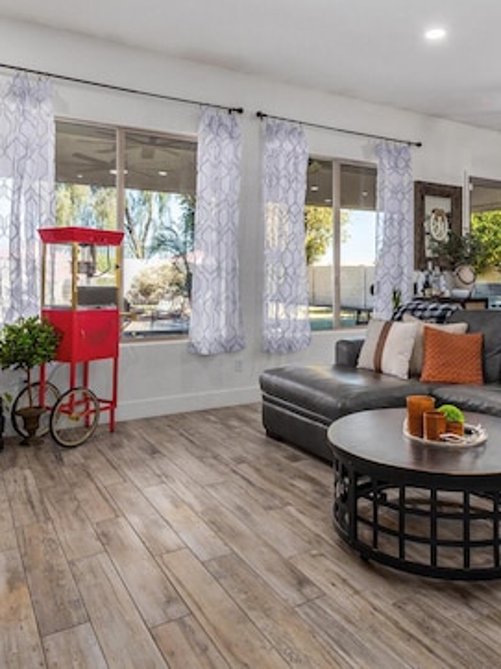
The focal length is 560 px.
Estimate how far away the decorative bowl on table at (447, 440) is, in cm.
237.1
